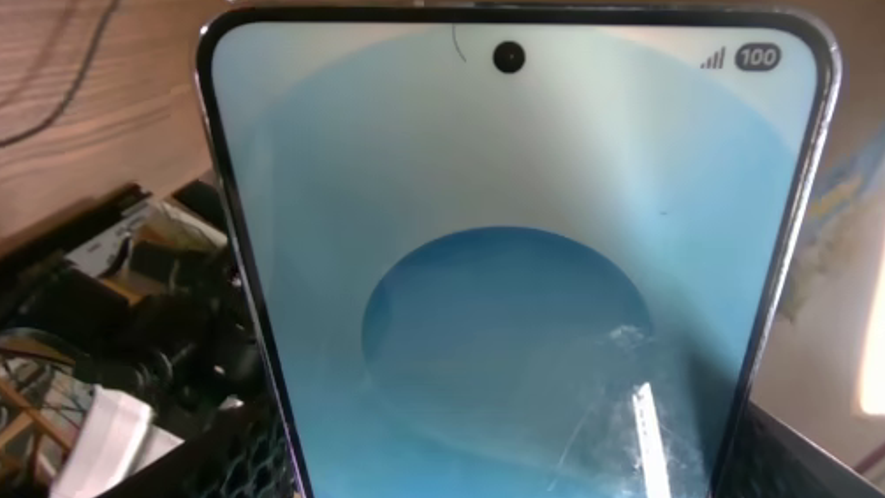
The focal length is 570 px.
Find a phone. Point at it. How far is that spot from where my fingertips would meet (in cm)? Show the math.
Where the fingertips would meet: at (503, 420), depth ≈ 9.5 cm
Phone: at (518, 171), depth ≈ 7.0 cm
Forward = object depth - fingertip depth = 7.0 - 9.5 = -2.5 cm
Right of the fingertips ≈ 0.2 cm
Down from the fingertips ≈ -3.9 cm
Distance = √(forward² + right² + down²) = √((-2.5)² + 0.2² + (-3.9)²) = 4.6 cm
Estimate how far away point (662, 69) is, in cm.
6.3
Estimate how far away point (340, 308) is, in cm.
7.9
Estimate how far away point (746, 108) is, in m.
0.065
